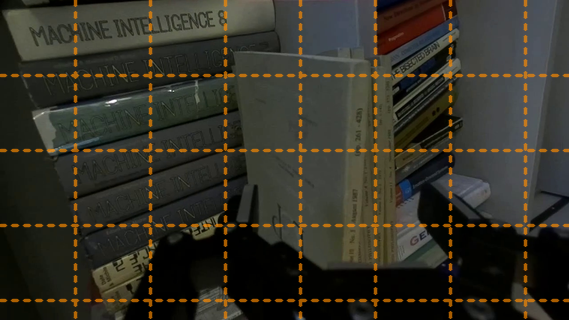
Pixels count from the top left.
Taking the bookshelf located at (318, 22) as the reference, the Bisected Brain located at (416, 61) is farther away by 217 mm.
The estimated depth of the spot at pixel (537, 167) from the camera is 561 mm.
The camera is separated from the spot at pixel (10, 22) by 262 mm.
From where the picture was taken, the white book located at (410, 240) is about 511 mm away.
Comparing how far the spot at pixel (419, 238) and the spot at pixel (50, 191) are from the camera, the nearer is the spot at pixel (50, 191).
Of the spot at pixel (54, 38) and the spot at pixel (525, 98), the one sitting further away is the spot at pixel (525, 98).
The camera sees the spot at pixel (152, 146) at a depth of 333 mm.
